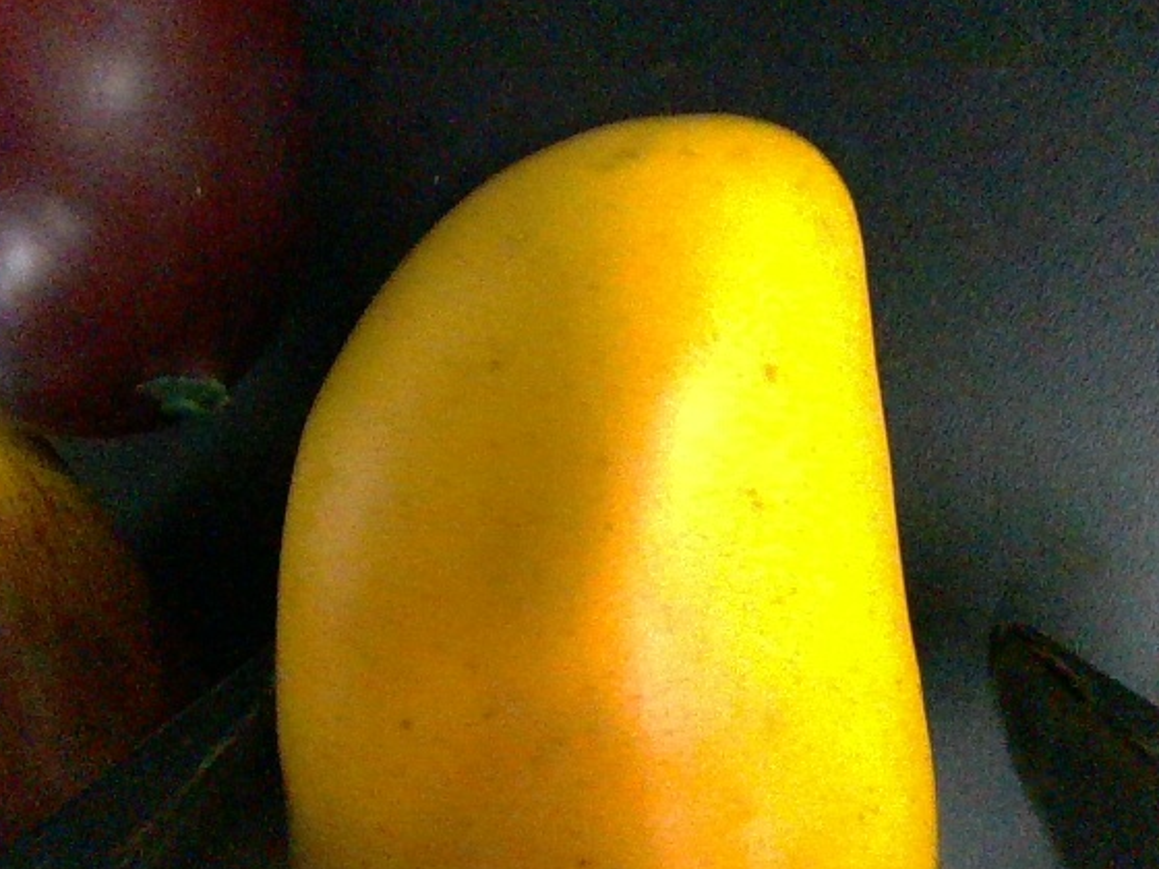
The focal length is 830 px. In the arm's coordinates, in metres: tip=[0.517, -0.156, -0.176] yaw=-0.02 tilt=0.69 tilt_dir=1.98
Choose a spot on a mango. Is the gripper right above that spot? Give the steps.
Mango: at (599, 559)
Spot straight below the gripper: (663, 650)
Gap right in the picture: about 0.005 m, ignoring height (the point only appears left of the landing spot because of the viewpoint)
Gap up in the picture: about 0.011 m
Picture right, in the arm's axes = (cos(yaw), sin(yaw)) = (cos(-0.02), sin(-0.02)) = (1.000, -0.020)
Picture up, in the arm's axes = (-sin(yaw), cos(yaw)) = (0.020, 1.000)
Move = gap right * picture right + gap up * picture up = 0.005 * (1.000, -0.020) + 0.011 * (0.020, 1.000) = (0.005, 0.011) m
Goal = tip + move = (0.517, -0.156) + (0.005, 0.011) = (0.522, -0.145) m
Distance to move = sqrt(0.005^2 + 0.011^2) = 0.012 m
Lined up (within 0.02 m)? 0.012 < 0.02, so yes
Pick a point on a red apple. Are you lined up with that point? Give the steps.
Red apple: at (104, 168)
Spot straight below the gripper: (663, 650)
Gap right in the picture: about -0.038 m
Gap up in the picture: about 0.043 m
Picture right, in the arm's axes = (cos(yaw), sin(yaw)) = (cos(-0.02), sin(-0.02)) = (1.000, -0.020)
Picture up, in the arm's axes = (-sin(yaw), cos(yaw)) = (0.020, 1.000)
Move = gap right * picture right + gap up * picture up = -0.038 * (1.000, -0.020) + 0.043 * (0.020, 1.000) = (-0.037, 0.044) m
Goal = tip + move = (0.517, -0.156) + (-0.037, 0.044) = (0.480, -0.112) m
Distance to move = sqrt((-0.037)^2 + 0.044^2) = 0.057 m
Lined up (within 0.02 m)? 0.057 >= 0.02, so no
